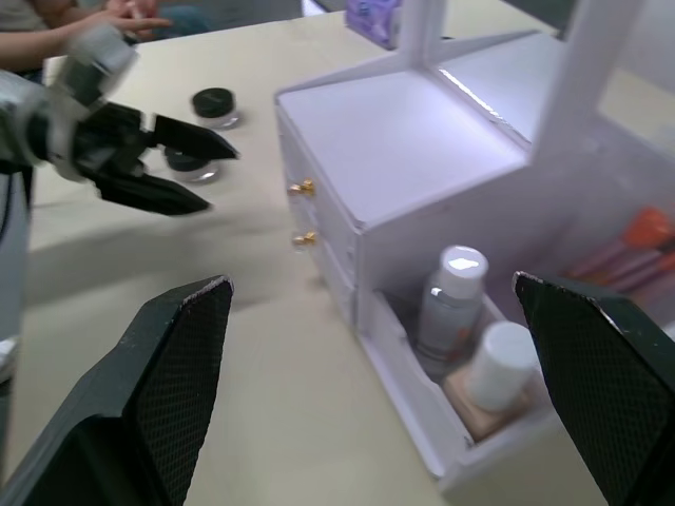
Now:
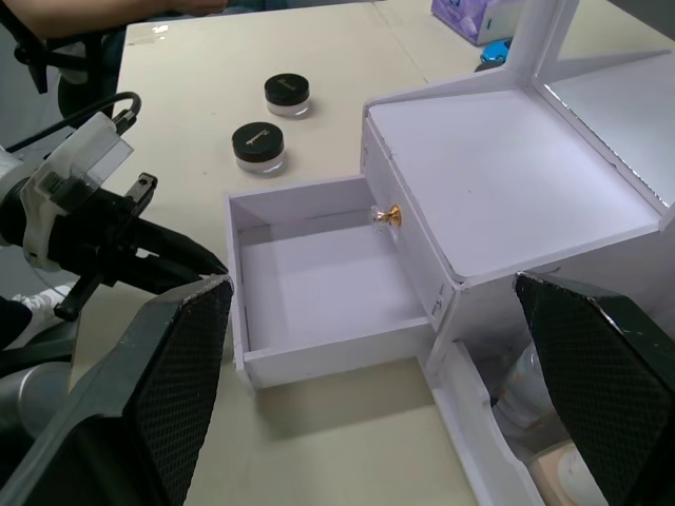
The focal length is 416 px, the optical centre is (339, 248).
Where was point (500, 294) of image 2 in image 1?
[401, 238]
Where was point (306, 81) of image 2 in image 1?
[231, 93]
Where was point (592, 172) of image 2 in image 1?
[475, 129]
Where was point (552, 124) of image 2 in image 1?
[441, 96]
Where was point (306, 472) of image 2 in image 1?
[251, 440]
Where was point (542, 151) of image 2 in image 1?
[432, 117]
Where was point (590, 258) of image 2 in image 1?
[474, 196]
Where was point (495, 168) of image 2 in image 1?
[391, 134]
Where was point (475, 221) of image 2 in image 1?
[373, 178]
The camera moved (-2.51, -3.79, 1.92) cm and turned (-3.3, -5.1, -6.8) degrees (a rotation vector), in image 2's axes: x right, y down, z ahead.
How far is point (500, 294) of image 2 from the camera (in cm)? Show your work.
Same point in image 1: (401, 238)
Lens distortion: small
With the camera's turn undone = (401, 238) rotated by (3.3, 5.1, 6.8) degrees = (442, 223)
Shift in y = 223 - 294 = -71 px
Pixels from centre = 223 - 248 = -25 px
Depth = (focal length * move down - pixels from centre * move ahead) / shift = (416 * (-3.79) - (-25) * 1.92) / (-71) = (-1576.64 - (-48)) / (-71) = -1528.64 / (-71) = 21.5 cm
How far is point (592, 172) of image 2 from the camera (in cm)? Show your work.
Same point in image 1: (475, 129)
Lens distortion: small
With the camera's turn undone = (475, 129) rotated by (3.3, 5.1, 6.8) degrees = (536, 118)
Shift in x = 536 - 592 = -56 px
Pixels from centre = 536 - 339 = 197 px
Depth = (focal length * move right - pixels from centre * move ahead) / shift = (416 * (-2.51) - 197 * 1.92) / (-56) = (-1044.16 - 378.24) / (-56) = -1422.4 / (-56) = 25.4 cm
